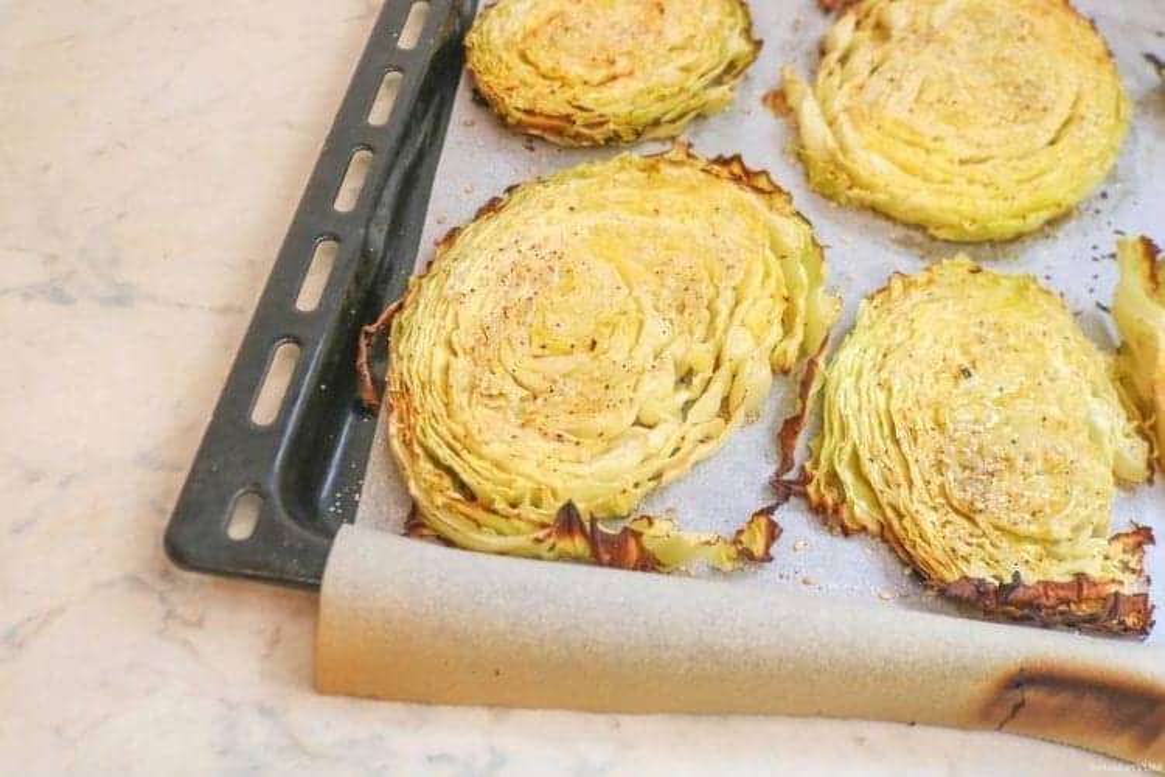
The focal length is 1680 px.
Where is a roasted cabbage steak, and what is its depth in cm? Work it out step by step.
Location: (600, 356)
Edges: (413, 524), (783, 191)
Apparent size = sqrt((783 - 413)^2 + (524 - 191)^2) = 498 px
True size ≈ 16.2 cm
Distance = focal length * true size / apparent size = 1680 * 16.2 / 498 = 54.7 cm
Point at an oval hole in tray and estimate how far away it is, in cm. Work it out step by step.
Location: (275, 383)
Edges: (258, 425), (291, 341)
Apparent size = sqrt((291 - 258)^2 + (425 - 341)^2) = 90 px
True size ≈ 2.8 cm
Distance = focal length * true size / apparent size = 1680 * 2.8 / 90 = 52.3 cm
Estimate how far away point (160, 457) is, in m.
0.524
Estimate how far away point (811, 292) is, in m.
0.570
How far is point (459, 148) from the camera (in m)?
0.617
